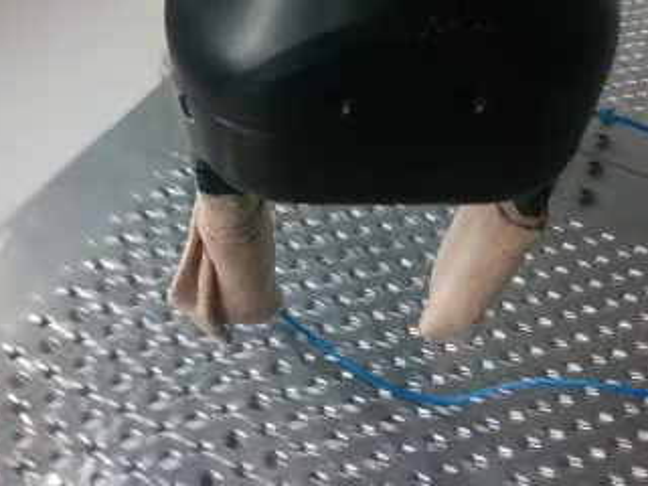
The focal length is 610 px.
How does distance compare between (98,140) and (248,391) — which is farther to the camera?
(98,140)

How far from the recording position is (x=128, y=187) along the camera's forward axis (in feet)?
1.18

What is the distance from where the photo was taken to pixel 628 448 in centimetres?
28.9

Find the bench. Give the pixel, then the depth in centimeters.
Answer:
(90, 403), 27.4 centimeters

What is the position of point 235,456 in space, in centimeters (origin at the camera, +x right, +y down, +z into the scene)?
(-3.8, 9.3, 26.6)

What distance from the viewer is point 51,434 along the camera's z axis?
0.866ft

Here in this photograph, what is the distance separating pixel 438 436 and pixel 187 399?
117 mm

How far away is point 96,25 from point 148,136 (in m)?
0.13

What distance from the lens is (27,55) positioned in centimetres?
42.6

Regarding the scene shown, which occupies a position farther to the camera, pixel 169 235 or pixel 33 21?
pixel 33 21

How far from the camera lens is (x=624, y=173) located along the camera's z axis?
41.1 centimetres

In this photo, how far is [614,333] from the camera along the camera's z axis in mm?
329

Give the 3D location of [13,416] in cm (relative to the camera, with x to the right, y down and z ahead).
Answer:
(-13.6, 7.6, 26.7)

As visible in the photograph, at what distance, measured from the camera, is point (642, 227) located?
380 millimetres

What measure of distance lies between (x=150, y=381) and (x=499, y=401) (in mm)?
166

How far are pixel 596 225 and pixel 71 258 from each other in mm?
304

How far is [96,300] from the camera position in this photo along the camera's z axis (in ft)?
1.01

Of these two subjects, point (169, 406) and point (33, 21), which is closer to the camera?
point (169, 406)
